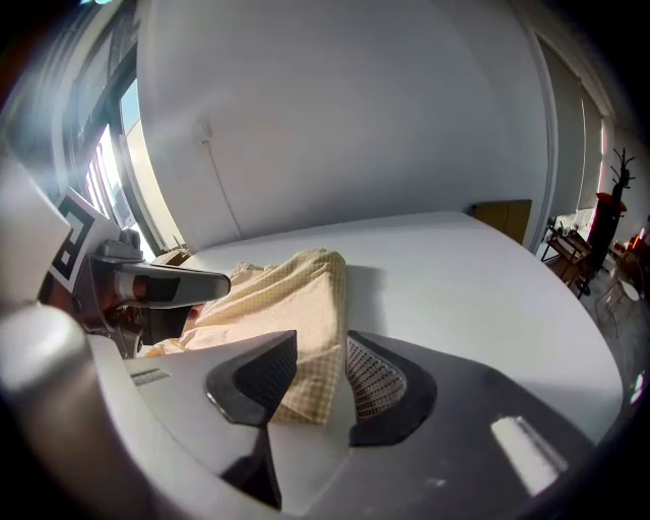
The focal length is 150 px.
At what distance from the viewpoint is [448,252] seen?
0.828 ft

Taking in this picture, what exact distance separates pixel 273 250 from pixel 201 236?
1.740 feet

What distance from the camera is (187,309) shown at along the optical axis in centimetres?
12.8

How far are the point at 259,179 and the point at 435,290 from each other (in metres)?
0.637

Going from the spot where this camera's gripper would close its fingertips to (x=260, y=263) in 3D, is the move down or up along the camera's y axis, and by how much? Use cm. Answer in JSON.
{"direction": "up", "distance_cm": 3.7}

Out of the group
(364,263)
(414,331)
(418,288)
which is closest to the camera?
(414,331)

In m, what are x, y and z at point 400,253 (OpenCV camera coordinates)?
(0.157, -0.009, 0.293)

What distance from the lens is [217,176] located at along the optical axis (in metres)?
0.524

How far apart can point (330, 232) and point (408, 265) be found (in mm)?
266

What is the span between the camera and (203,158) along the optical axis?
0.483 meters

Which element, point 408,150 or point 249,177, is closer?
point 408,150

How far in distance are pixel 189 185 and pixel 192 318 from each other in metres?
0.742

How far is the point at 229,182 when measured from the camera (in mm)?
538

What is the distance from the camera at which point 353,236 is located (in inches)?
16.03

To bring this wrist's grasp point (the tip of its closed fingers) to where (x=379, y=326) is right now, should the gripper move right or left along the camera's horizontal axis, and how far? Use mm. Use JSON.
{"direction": "right", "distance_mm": 76}

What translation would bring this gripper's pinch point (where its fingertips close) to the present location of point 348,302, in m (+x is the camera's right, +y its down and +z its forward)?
(0.045, 0.013, 0.116)

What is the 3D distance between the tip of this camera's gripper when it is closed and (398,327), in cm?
11.9

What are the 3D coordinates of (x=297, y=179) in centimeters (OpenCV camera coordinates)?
(-9.7, -28.9, 52.4)

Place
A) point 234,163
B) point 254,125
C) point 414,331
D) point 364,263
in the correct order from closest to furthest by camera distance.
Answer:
point 414,331 < point 364,263 < point 254,125 < point 234,163

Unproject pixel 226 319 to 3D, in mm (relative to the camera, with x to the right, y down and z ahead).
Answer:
(-163, 105, 224)

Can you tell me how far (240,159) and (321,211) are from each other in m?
0.383

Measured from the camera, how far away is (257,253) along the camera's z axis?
466mm

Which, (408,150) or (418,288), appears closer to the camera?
(418,288)

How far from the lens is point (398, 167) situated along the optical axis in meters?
0.478

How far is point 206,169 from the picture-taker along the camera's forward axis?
507mm

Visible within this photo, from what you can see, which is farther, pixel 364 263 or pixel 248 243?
pixel 248 243

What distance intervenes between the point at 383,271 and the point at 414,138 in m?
0.527
